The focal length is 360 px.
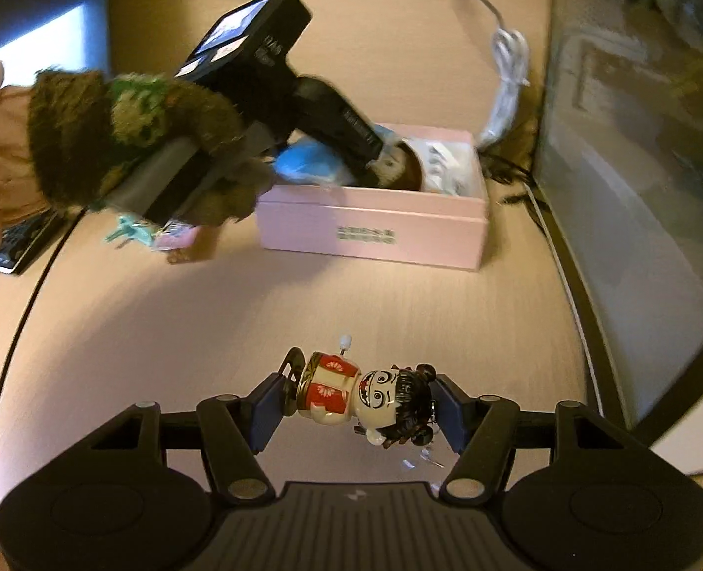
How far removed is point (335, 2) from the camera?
0.375m

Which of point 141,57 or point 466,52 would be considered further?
point 141,57

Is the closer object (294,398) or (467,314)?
(294,398)

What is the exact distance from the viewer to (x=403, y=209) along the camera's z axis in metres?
0.290

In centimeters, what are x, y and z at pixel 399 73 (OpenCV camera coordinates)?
(6.0, -26.8, 41.9)

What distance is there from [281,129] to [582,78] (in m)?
0.244

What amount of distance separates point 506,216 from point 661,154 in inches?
9.42

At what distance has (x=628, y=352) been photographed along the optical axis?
165mm

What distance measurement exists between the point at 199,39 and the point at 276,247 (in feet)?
1.240

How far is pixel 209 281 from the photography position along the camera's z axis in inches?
12.23

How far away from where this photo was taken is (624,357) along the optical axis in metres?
0.169

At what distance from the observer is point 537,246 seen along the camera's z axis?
0.333 meters

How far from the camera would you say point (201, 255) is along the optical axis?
342mm

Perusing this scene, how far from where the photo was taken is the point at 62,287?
32.1 centimetres

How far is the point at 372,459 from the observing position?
187 millimetres

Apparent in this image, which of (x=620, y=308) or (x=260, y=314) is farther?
(x=260, y=314)

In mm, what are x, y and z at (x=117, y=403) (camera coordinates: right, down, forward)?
(-162, 79, 214)

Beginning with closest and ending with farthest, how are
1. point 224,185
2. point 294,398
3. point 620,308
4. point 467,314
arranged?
point 294,398
point 620,308
point 224,185
point 467,314

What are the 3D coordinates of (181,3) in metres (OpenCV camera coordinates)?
(-0.252, -0.422, 0.400)

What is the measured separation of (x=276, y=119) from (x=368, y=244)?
13.0 cm

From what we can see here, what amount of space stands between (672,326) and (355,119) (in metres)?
0.232

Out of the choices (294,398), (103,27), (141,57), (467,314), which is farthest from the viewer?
(141,57)

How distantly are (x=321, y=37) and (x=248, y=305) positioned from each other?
36.1 centimetres
